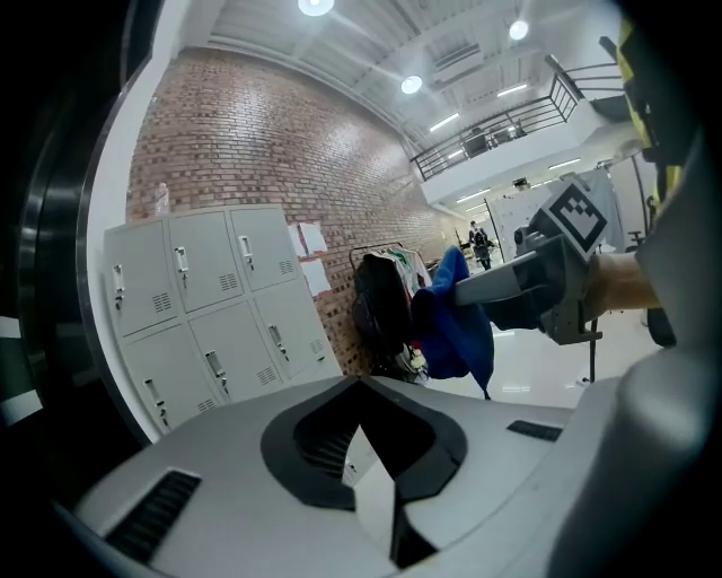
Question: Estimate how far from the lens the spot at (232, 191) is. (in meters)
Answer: Approximately 1.020 meters

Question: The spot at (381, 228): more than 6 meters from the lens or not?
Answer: No

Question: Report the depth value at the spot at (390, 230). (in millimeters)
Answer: Approximately 2533 millimeters

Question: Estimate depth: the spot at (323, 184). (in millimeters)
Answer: Approximately 1700 millimeters

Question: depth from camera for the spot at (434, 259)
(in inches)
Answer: Approximately 149.1 inches

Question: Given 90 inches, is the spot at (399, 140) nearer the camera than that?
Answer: No

